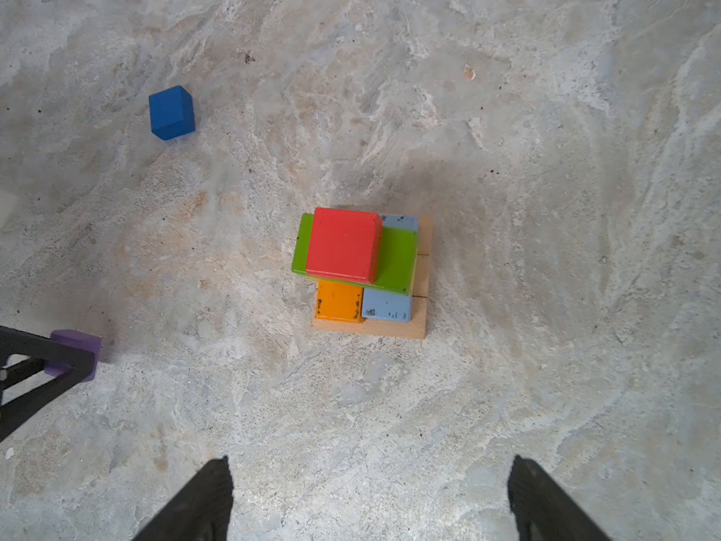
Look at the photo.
Prompt: how wide the dark blue cube is?
[A] 3.4 centimeters
[B] 1.4 centimeters
[C] 2.1 centimeters
Response: A

Prompt: Which sits in front relative to the camera, the tower or the dark blue cube?
[A] the tower
[B] the dark blue cube
Response: A

